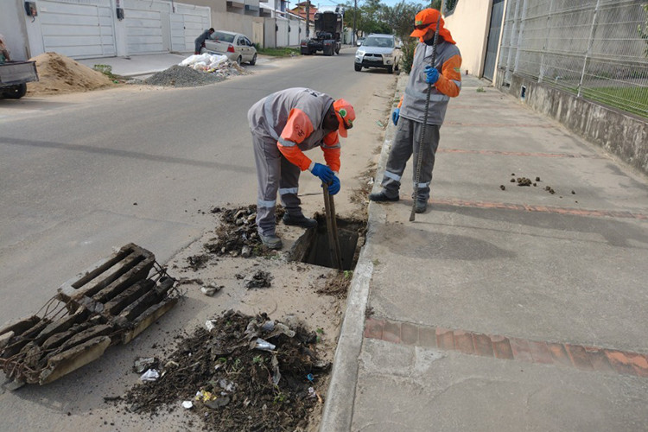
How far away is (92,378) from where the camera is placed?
9.04 feet

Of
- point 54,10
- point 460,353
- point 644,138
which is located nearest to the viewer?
point 460,353

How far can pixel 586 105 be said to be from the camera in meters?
8.48

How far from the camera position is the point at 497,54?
52.7ft

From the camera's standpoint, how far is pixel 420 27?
4695 millimetres

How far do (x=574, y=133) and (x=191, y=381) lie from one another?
8485mm

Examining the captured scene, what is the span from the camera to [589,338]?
120 inches

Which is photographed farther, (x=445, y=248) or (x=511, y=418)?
(x=445, y=248)

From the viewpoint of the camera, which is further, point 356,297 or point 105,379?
point 356,297

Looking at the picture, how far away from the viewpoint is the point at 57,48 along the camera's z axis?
1738 cm

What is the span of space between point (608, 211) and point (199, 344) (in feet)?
14.6

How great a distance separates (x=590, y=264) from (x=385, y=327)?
6.66ft

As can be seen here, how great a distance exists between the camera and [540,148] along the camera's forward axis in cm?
793

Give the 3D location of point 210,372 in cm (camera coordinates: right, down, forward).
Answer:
(-64, 89, 278)

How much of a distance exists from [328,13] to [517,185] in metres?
37.5

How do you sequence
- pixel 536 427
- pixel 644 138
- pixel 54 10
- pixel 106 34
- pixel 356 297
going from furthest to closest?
pixel 106 34 > pixel 54 10 > pixel 644 138 > pixel 356 297 > pixel 536 427

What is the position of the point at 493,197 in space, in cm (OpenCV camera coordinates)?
(192, -21, 555)

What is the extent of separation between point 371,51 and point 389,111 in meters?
11.2

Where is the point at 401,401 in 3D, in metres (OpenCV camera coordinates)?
(0.40, 0.96, 2.53)

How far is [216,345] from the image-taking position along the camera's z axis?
296 centimetres

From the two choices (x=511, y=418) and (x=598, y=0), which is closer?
(x=511, y=418)

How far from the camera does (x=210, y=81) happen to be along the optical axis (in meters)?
16.5

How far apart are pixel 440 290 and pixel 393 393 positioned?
1168 mm
